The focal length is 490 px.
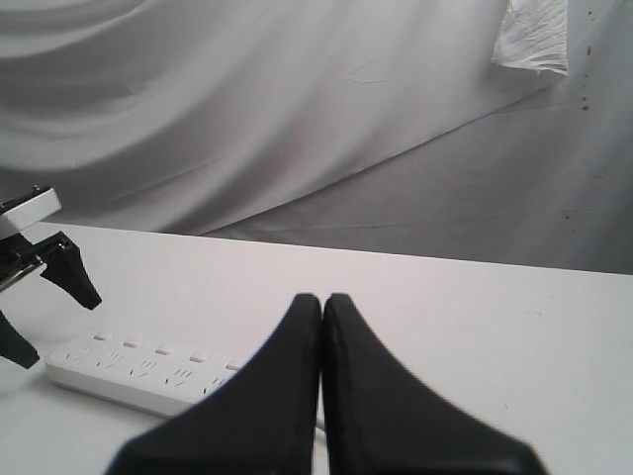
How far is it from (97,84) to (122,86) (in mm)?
87

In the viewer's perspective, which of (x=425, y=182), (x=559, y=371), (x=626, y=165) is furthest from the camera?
(x=425, y=182)

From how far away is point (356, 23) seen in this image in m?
1.172

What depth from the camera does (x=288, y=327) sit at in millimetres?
98

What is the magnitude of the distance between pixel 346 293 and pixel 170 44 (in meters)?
1.019

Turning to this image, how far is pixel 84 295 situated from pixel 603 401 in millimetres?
528

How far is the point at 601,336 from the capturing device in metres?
0.518

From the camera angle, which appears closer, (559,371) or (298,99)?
(559,371)

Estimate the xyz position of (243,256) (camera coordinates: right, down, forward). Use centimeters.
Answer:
(-11.3, 6.5, 76.9)

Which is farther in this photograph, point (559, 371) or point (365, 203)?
point (365, 203)

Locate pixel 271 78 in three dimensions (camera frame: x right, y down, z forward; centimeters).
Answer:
(-11.7, -36.4, 129.7)

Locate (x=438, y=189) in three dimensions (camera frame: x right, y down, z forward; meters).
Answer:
(0.314, -0.067, 1.248)

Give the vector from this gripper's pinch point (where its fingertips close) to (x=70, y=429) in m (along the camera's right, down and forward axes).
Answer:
(-0.219, 0.156, 0.317)

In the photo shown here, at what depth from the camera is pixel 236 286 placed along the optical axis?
0.676 meters

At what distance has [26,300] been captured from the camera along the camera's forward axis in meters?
0.678

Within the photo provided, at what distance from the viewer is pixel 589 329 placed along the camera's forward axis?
0.533m

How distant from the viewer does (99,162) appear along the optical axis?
61.65 inches

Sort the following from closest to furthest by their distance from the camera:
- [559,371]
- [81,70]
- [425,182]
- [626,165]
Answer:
[559,371] < [626,165] < [425,182] < [81,70]

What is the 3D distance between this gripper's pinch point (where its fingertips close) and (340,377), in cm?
4.0

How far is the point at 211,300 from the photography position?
64.1cm

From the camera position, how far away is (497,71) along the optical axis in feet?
3.575

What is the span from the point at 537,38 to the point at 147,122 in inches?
41.78

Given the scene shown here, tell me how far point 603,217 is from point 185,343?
3.252 ft

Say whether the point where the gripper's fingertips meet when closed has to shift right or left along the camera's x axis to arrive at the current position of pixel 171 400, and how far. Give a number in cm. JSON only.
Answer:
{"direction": "left", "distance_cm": 12.6}

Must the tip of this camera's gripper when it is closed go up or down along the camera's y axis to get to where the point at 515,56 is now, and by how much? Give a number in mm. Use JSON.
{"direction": "up", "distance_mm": 364}

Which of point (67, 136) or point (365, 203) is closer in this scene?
point (365, 203)

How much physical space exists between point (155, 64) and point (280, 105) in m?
0.389
